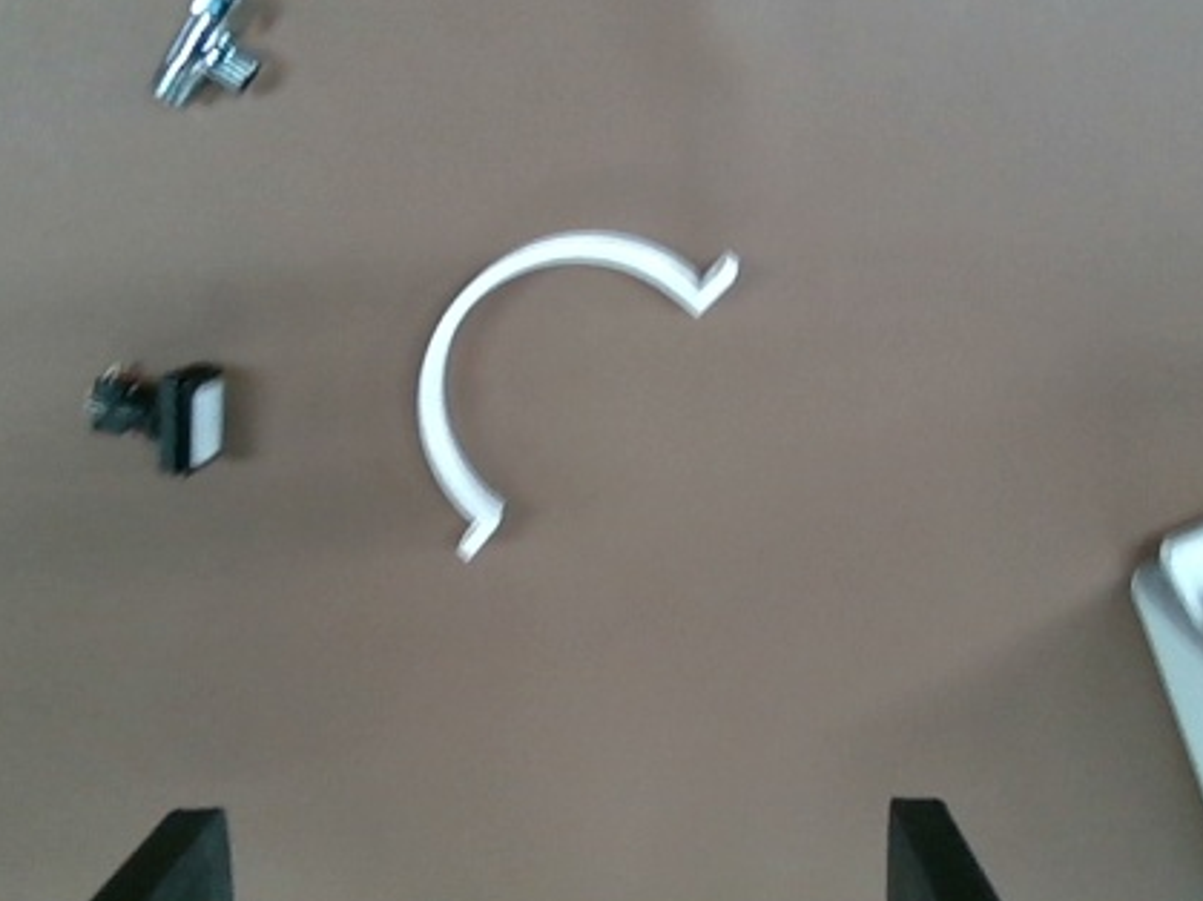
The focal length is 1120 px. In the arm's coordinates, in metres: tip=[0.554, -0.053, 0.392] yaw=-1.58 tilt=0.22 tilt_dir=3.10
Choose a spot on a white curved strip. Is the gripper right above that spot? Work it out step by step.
White curved strip: pixel (635, 256)
Where the gripper would land: (617, 285)
Error right in the image ~ 0.010 m
Error up in the image ~ 0.016 m
Image right, in the arm's axes = (cos(yaw), sin(yaw)) = (cos(-1.58), sin(-1.58)) = (-0.009, -1.000)
Image up, in the arm's axes = (-sin(yaw), cos(yaw)) = (1.000, -0.009)
Move = error right * image right + error up * image up = 0.010 * (-0.009, -1.000) + 0.016 * (1.000, -0.009) = (0.016, -0.010) m
New position = tip + move = (0.554, -0.053) + (0.016, -0.010) = (0.570, -0.063) m
Length of the move = sqrt(0.016**2 + (-0.010)**2) = 0.019 m
Lined up (within 0.02 m)? 0.019 < 0.02, so yes
